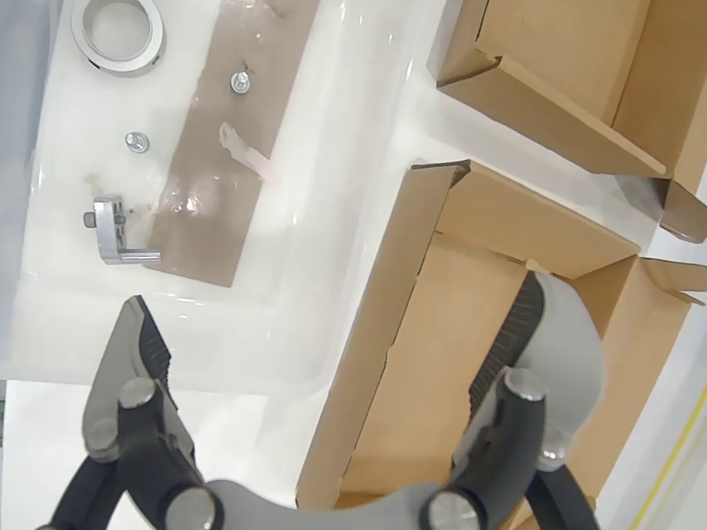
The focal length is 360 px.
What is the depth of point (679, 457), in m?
2.161
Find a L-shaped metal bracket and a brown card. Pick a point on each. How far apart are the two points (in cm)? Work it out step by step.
L-shaped metal bracket: at (114, 243), depth ≈ 21.3 cm
Brown card: at (268, 19), depth ≈ 22.7 cm
Offset across the image ≈ 17.5 cm
Depth offset = 22.7 - 21.3 = 1.4 cm
Straight-line distance = √(offset across the image² + depth offset²) = √(17.5² + 1.4²) = 17.6 cm
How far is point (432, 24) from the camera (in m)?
0.262
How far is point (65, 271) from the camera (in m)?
0.228
